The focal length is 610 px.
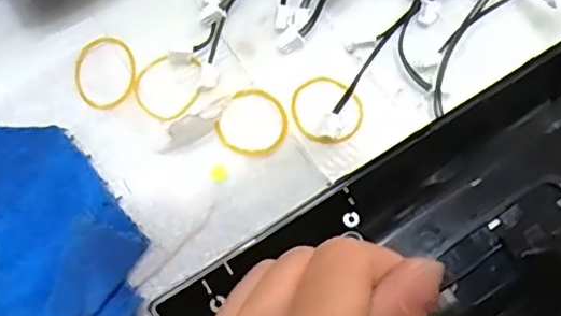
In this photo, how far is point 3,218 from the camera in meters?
0.228

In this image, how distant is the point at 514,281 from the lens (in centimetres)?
22.6

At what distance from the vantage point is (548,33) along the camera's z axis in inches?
10.57

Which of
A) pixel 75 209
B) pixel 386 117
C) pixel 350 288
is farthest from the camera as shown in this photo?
pixel 386 117

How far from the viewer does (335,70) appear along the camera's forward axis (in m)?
0.263

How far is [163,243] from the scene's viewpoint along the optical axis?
233 millimetres

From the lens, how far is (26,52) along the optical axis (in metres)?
0.262

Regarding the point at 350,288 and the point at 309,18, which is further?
the point at 309,18

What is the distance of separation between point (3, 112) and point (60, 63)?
0.100 ft

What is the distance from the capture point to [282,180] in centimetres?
24.7

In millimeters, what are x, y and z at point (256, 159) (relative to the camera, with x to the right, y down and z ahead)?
(-10, 1, 249)

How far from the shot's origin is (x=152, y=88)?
25.6 cm

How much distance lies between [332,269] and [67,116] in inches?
5.47

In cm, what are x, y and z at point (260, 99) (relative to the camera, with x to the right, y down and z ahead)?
(-0.9, -2.4, 25.6)

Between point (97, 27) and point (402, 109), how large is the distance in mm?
136

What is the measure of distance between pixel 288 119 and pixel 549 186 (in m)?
0.107

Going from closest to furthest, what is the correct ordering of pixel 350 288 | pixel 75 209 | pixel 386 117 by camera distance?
1. pixel 350 288
2. pixel 75 209
3. pixel 386 117

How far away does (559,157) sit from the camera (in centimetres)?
24.8

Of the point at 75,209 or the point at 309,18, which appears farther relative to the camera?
the point at 309,18

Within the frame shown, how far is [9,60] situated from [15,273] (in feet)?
0.309

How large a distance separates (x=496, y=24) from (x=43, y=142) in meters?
0.198

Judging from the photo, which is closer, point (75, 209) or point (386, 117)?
point (75, 209)

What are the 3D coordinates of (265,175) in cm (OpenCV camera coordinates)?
(-0.6, 0.7, 24.8)
